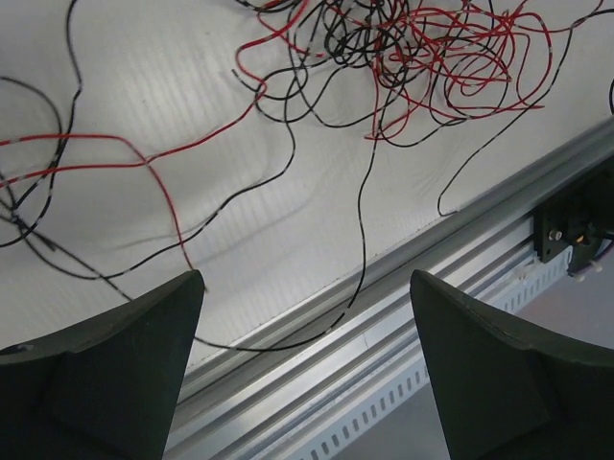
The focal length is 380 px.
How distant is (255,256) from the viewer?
0.785 ft

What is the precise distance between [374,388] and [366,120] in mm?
241

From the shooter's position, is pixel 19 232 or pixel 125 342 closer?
pixel 125 342

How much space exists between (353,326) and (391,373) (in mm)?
84

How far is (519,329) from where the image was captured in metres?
0.083

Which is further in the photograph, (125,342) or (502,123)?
(502,123)

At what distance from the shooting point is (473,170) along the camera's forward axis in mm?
311

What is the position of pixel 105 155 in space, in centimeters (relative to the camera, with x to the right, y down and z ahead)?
(-9.4, -4.1, 18.2)

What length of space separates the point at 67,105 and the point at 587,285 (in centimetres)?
61.6

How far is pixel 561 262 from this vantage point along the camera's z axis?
439 mm

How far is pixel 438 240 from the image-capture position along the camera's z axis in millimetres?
321

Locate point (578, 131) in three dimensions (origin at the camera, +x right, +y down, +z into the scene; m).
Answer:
(0.293, -0.112, 0.372)

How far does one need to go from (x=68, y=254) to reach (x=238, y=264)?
9.2 centimetres

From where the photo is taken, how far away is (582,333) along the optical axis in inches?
21.02

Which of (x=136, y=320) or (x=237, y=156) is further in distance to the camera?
(x=237, y=156)

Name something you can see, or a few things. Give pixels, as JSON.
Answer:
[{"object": "cables", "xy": [432, 57]}]

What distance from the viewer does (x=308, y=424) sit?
1.041ft

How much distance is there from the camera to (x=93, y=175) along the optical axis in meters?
0.183
